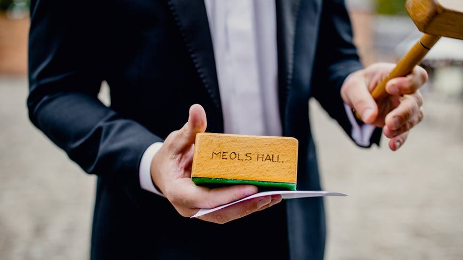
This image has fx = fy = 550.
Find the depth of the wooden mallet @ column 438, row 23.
Close to 77.0 cm.

